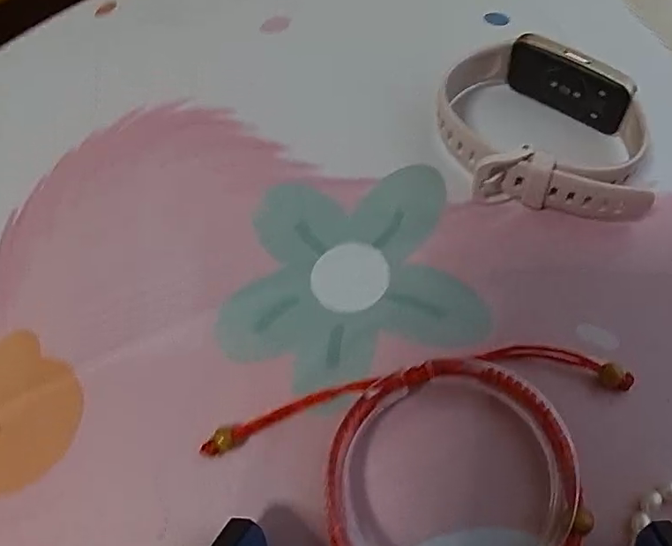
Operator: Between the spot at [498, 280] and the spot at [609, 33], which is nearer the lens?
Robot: The spot at [498, 280]
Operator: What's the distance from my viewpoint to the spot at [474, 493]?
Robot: Approx. 4.5 inches
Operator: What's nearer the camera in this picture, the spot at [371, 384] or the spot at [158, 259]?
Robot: The spot at [371, 384]
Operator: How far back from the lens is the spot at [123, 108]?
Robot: Approx. 7.9 inches
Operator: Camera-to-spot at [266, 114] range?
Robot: Approx. 7.3 inches
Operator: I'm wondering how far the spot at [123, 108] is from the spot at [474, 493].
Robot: Approx. 7.4 inches
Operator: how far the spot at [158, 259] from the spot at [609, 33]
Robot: Approx. 7.8 inches
